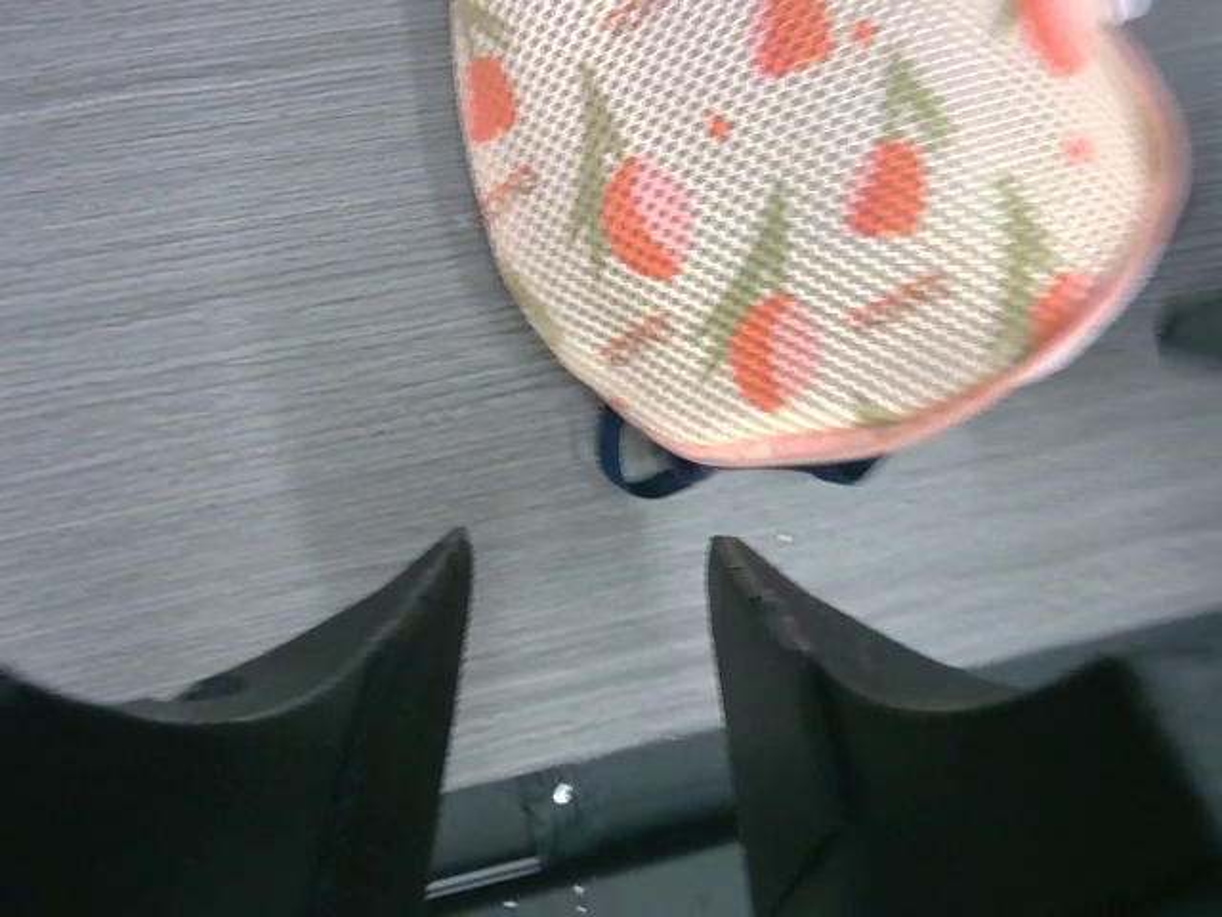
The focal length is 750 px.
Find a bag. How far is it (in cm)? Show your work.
Position in the image: (804, 228)
Edges: (491, 246), (1163, 246)
Apparent span = 1163 - 491 = 672 px
Real span ~ 16.1 cm
Distance = focal length * real span / apparent span = 750 * 16.1 / 672 = 18.0 cm
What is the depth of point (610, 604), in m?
0.240
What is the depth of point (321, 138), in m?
0.223
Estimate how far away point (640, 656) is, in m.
0.242
